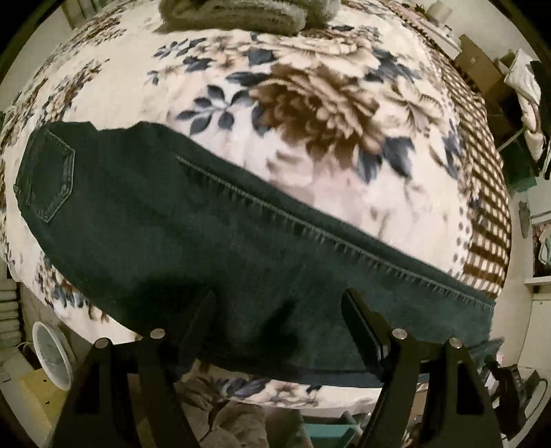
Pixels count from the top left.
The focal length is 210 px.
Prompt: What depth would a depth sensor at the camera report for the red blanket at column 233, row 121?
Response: There isn't a red blanket in this view.

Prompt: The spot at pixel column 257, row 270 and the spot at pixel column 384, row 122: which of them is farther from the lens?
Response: the spot at pixel column 384, row 122

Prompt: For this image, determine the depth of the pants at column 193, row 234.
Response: 7.3 in

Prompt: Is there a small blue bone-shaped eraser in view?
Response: no

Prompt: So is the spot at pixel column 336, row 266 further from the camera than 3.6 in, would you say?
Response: yes

